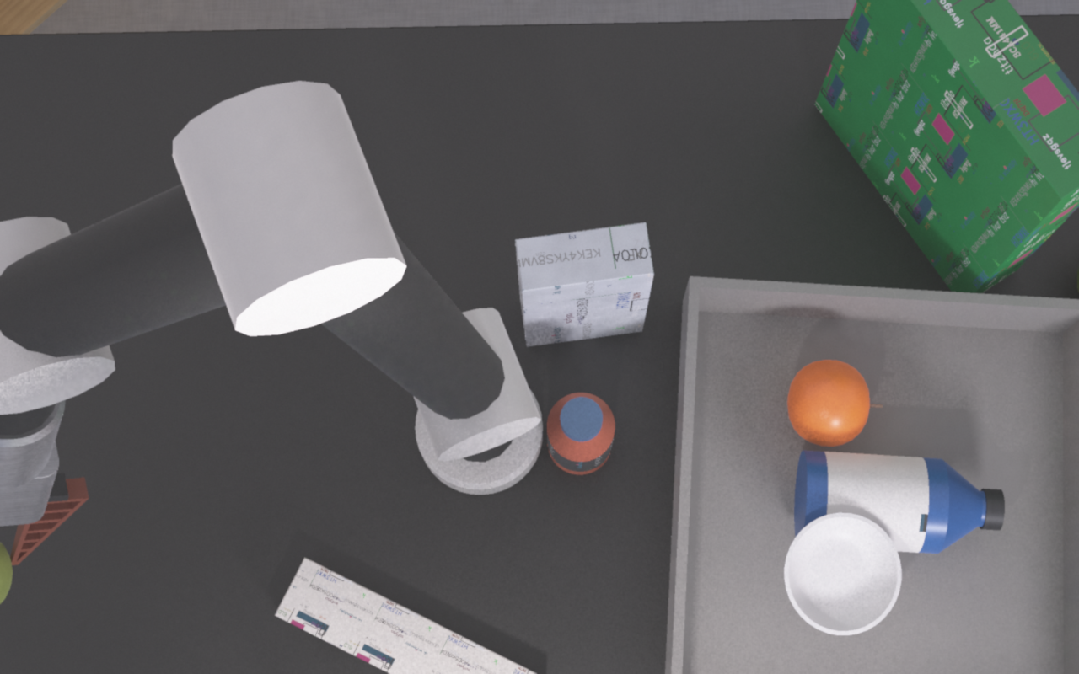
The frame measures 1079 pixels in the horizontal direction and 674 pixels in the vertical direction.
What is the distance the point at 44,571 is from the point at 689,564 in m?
0.48

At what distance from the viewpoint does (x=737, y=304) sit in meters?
1.33

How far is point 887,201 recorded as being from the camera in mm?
1372

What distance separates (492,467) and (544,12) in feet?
3.95

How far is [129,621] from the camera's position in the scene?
1308 millimetres

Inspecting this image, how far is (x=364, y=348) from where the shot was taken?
2.841 ft

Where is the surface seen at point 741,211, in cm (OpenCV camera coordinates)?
(15.8, -9.9, 137.5)

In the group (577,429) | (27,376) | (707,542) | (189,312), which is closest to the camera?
(189,312)

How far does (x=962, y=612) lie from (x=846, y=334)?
0.23 metres

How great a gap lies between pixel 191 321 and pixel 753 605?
1.580ft

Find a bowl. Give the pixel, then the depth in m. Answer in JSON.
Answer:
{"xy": [842, 574], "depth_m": 1.255}

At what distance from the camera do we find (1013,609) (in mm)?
1300

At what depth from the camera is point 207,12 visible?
7.806 ft

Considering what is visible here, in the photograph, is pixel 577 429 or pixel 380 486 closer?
pixel 577 429

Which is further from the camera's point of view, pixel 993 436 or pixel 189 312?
pixel 993 436

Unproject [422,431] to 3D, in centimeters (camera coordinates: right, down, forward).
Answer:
(-8.7, 7.1, 130.3)

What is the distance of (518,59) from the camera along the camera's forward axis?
4.612 feet

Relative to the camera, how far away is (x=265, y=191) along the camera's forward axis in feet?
2.21
